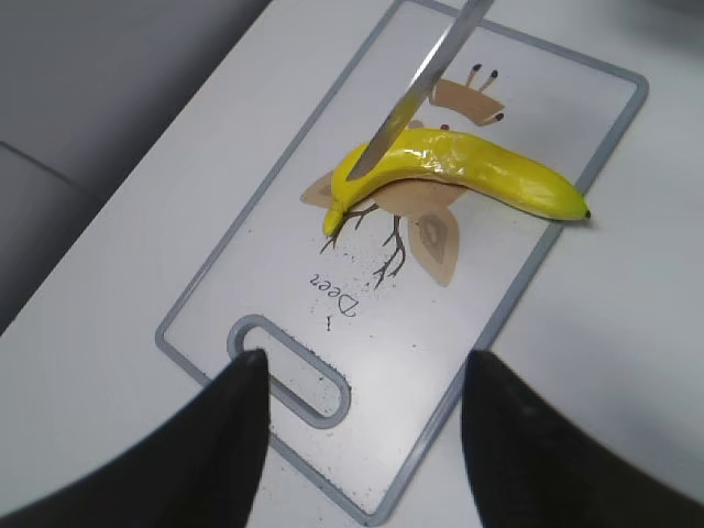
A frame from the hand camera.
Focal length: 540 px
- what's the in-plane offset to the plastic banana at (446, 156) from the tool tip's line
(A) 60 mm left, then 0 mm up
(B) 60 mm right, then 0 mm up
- B
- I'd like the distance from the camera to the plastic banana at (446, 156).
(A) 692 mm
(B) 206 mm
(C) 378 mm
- C
